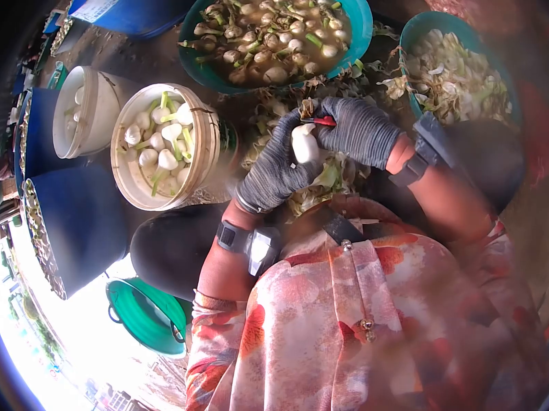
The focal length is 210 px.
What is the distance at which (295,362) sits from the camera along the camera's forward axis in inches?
5.27

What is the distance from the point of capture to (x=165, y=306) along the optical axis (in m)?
0.778

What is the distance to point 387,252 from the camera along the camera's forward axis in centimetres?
18.6

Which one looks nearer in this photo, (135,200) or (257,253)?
(257,253)

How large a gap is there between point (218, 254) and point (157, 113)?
0.392 meters

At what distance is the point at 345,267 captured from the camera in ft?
0.617

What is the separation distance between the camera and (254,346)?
0.542ft

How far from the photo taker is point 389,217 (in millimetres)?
305

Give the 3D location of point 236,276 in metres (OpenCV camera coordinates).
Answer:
(-0.054, 0.098, 0.281)

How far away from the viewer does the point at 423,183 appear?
0.206 meters

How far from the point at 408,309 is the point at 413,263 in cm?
4.9

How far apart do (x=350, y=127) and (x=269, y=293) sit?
0.208 metres

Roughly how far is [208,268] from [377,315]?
24.0 centimetres

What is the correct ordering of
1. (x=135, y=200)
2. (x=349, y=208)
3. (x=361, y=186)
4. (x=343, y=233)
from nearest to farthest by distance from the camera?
1. (x=343, y=233)
2. (x=349, y=208)
3. (x=135, y=200)
4. (x=361, y=186)

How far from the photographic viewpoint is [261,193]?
0.865 ft

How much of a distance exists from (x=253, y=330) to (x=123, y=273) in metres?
1.157

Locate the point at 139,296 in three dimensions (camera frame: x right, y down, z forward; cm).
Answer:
(-84.8, 54.6, 101.0)

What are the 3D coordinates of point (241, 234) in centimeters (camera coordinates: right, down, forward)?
(-4.5, 3.9, 28.5)

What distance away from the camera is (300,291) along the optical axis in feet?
0.615

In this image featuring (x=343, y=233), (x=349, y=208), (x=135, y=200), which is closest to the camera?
(x=343, y=233)

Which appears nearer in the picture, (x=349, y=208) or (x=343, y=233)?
(x=343, y=233)

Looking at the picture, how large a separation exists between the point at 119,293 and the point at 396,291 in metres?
1.330
